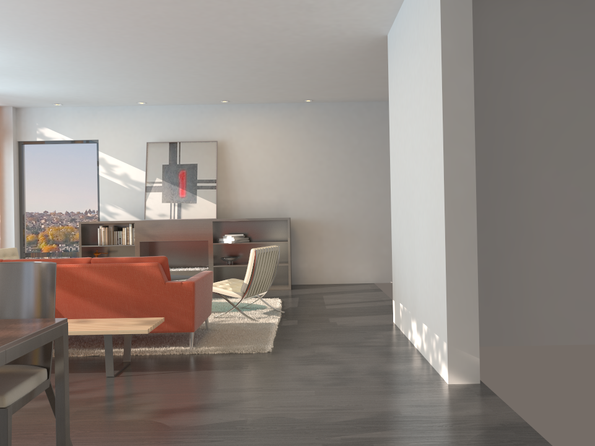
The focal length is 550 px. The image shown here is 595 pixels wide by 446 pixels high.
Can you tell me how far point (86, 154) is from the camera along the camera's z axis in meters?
9.59

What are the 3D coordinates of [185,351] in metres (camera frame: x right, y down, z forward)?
(-0.97, 1.11, 4.77)

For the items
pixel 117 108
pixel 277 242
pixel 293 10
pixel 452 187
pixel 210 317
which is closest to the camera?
pixel 452 187

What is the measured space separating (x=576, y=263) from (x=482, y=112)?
1557mm

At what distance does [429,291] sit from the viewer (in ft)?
14.0

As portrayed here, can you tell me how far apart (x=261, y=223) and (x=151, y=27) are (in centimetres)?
432

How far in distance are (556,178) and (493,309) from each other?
128cm

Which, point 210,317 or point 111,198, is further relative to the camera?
point 111,198

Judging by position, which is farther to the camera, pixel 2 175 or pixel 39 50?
pixel 2 175

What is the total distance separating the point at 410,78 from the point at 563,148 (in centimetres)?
148

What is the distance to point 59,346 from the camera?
2.55 metres

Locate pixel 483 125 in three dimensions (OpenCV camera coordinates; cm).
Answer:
(163, -85, 479)

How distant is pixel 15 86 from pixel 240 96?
10.8 ft

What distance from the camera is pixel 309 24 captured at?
561 centimetres

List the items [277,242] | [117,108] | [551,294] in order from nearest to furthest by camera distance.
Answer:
[551,294] → [277,242] → [117,108]

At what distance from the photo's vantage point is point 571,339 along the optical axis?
15.7 feet

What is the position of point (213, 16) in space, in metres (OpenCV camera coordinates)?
(-0.82, -2.02, 5.34)

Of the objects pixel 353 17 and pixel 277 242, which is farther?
pixel 277 242

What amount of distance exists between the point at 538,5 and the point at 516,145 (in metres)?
1.25

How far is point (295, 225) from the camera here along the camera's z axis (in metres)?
9.50

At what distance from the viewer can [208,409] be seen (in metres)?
3.37

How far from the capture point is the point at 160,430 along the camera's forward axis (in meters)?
3.06

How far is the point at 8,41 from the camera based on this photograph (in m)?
6.01
